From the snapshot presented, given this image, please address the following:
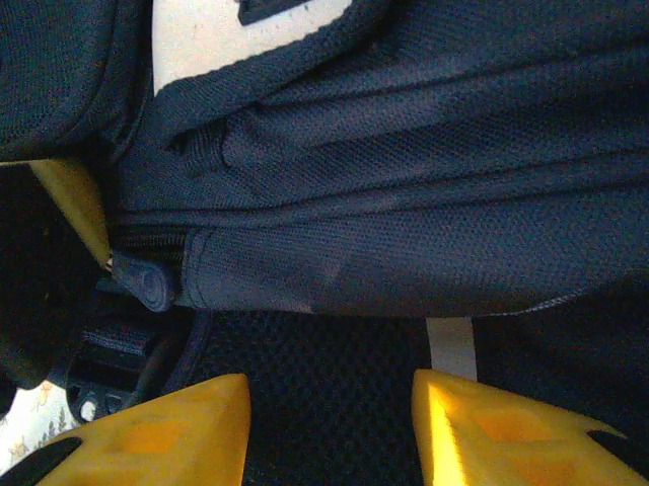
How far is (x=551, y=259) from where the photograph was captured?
61 mm

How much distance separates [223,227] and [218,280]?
1.4 cm

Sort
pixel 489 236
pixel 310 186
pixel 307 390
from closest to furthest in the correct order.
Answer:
pixel 489 236, pixel 310 186, pixel 307 390

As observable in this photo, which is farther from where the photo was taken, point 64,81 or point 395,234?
point 64,81

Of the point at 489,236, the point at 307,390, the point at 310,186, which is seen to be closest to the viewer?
the point at 489,236

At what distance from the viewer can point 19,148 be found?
0.102 m

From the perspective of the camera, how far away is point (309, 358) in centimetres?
10.9

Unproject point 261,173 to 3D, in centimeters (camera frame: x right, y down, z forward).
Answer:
(-1.5, -1.6, 9.0)

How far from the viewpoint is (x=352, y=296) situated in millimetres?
87

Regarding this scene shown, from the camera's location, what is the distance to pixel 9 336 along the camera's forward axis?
95 millimetres

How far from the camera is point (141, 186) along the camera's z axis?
10.7cm

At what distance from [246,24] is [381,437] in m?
0.096

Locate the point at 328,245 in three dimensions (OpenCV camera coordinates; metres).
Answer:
(0.000, 0.001, 0.087)

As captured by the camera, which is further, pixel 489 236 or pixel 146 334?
pixel 146 334

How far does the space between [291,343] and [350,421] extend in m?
0.026

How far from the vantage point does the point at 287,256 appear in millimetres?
92

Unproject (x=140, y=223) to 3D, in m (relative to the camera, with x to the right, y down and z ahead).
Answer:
(-0.050, -0.005, 0.106)

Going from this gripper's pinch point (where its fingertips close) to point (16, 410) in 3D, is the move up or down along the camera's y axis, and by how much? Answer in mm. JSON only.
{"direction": "down", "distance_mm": 72}

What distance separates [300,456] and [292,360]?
0.078 ft

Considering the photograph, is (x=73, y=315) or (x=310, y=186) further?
(x=73, y=315)

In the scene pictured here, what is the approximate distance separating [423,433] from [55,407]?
0.769ft

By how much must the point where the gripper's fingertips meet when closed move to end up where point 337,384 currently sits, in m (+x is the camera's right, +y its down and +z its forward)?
(0.001, 0.002, 0.012)

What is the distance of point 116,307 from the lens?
0.124m

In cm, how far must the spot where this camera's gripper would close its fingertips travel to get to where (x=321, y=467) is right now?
2.0

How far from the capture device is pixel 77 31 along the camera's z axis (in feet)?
0.318

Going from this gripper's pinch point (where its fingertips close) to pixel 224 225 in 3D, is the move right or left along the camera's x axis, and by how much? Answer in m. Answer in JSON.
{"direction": "left", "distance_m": 0.026}
